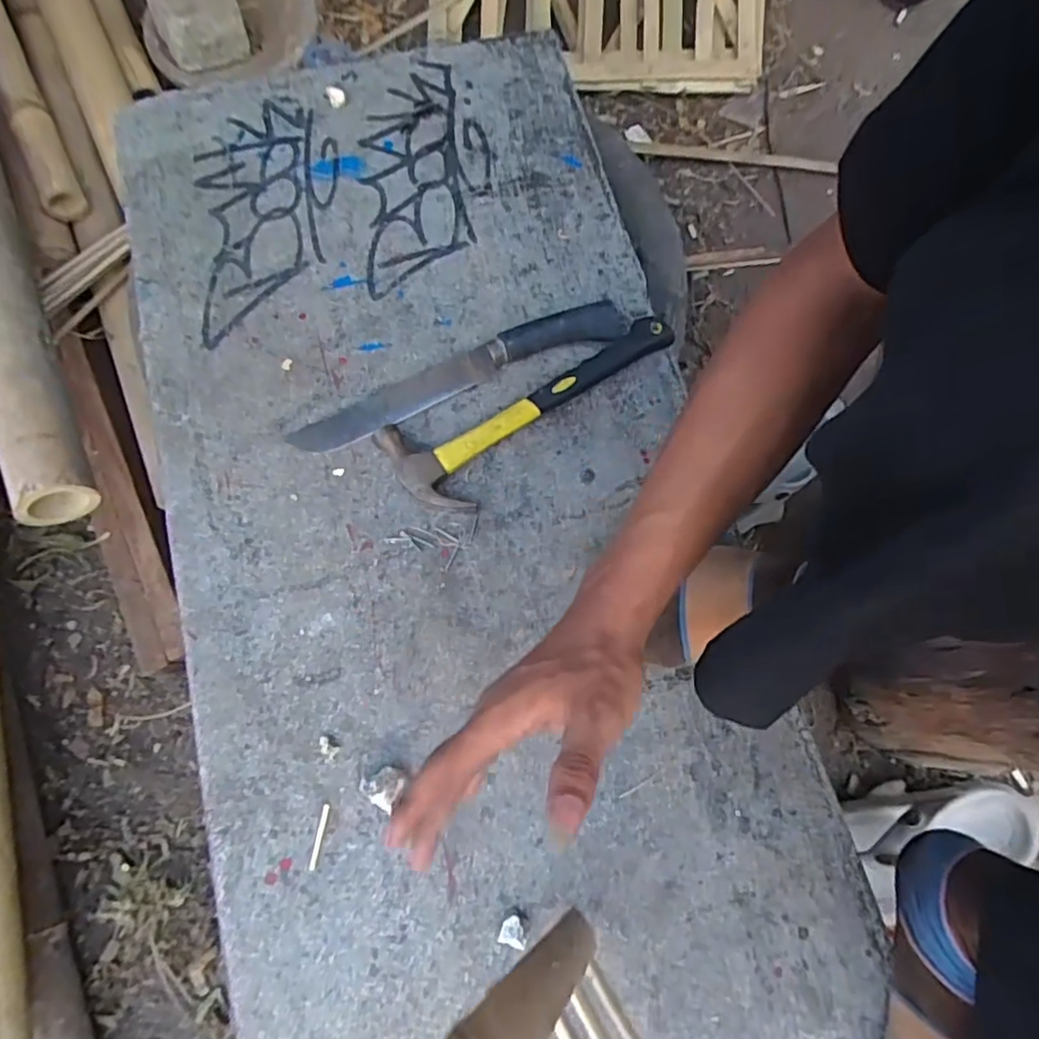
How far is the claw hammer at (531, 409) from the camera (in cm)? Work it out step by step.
Edge pixels: (392, 462), (674, 341)
Physical size across the view ≈ 26.1 cm
Apparent size = √((674 - 392)² + (462 - 341)²) = 307 px
Focal length ≈ 650 px
Distance = focal length × physical size / apparent size = 650 × 26.1 / 307 = 55.3 cm
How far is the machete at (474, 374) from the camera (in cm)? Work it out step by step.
Edge pixels: (288, 443), (621, 311)
Physical size across the view ≈ 30.9 cm
Apparent size = √((621 - 288)² + (443 - 311)²) = 358 px
Distance = focal length × physical size / apparent size = 650 × 30.9 / 358 = 56.1 cm
